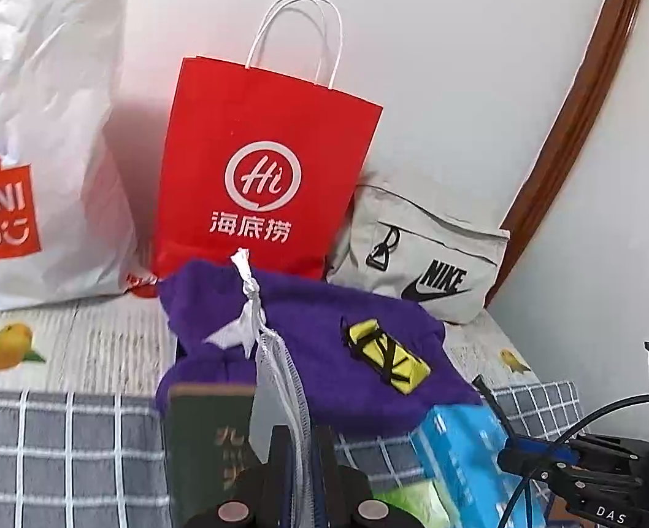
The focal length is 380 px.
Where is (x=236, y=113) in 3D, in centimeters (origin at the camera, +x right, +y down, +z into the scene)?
(-8.8, -16.3, 37.1)

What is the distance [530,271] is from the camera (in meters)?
0.78

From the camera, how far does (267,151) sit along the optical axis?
0.40 metres

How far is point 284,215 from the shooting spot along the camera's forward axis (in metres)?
0.45

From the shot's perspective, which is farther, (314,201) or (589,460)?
(314,201)

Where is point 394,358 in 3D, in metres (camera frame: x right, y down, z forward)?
(0.084, 0.110, 0.433)

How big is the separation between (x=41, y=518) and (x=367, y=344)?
1.246 ft

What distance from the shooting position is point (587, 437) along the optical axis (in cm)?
22.6

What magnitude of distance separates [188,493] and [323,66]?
52.2 centimetres

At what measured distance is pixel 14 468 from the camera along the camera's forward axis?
0.18m

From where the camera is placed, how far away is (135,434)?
0.824ft

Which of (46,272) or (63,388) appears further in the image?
(46,272)

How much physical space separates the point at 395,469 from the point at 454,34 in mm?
627

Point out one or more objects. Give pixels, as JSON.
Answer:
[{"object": "white mesh pouch", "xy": [281, 382]}]

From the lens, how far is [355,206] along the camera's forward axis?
52.8 centimetres

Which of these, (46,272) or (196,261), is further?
(196,261)

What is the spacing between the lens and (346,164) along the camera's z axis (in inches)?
17.20

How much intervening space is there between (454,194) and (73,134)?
648 mm
